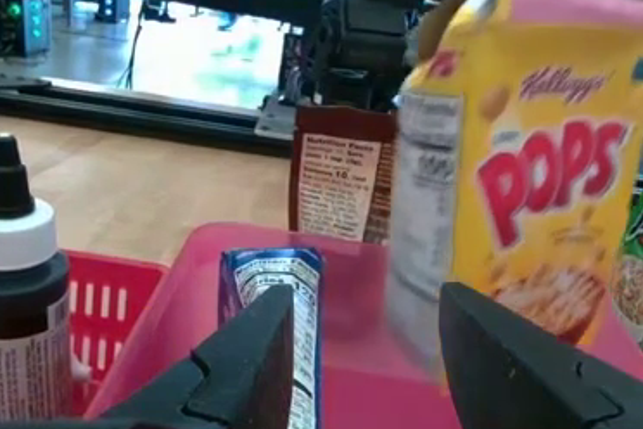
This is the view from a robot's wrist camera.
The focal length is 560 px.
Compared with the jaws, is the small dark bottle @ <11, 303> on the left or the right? left
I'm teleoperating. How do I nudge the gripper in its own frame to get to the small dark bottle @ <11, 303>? 10.4cm left, 3.3cm down, 5.6cm forward
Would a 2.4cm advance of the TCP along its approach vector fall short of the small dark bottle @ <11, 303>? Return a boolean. true
